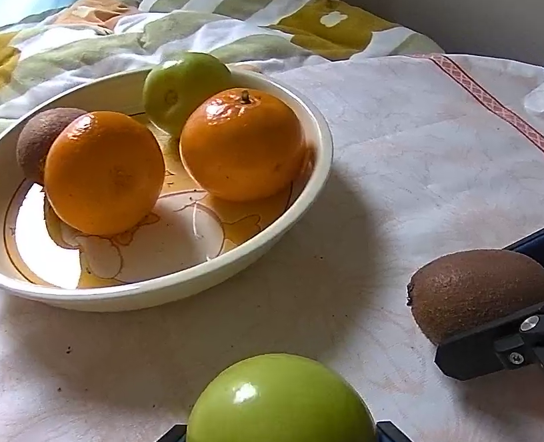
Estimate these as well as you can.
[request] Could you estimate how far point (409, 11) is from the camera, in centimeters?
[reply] 111.0 cm
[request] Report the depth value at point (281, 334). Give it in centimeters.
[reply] 20.7 cm
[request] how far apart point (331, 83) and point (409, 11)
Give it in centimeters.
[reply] 88.9 cm
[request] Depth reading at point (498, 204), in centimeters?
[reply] 27.1 cm
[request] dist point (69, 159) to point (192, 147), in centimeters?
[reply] 5.8 cm
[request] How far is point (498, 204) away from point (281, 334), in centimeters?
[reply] 15.6 cm
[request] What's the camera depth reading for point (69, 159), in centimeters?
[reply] 21.3 cm
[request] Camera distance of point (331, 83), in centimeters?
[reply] 37.5 cm
